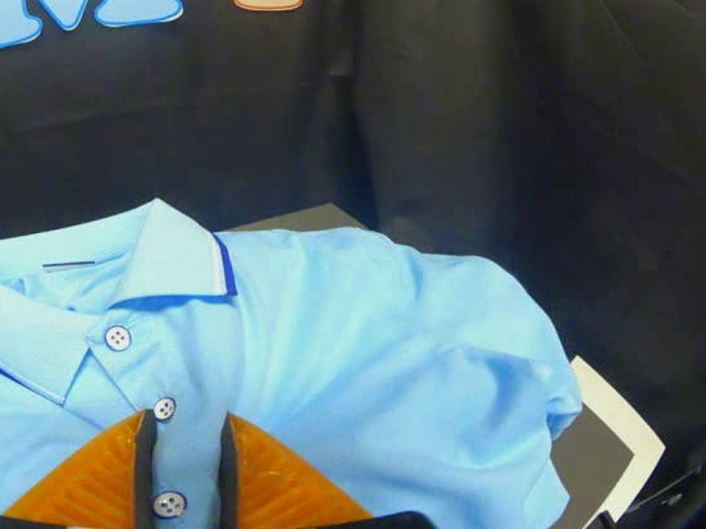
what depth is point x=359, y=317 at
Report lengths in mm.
Roughly 181 millimetres.
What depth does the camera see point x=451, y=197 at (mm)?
Approximately 853 millimetres.
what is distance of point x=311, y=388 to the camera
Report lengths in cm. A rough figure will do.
I'd say 15 centimetres.
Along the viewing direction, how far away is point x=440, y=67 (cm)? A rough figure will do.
Its depth is about 75 centimetres.
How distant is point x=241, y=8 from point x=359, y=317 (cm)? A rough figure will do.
roughly 76 centimetres
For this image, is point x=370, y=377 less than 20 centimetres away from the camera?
Yes.
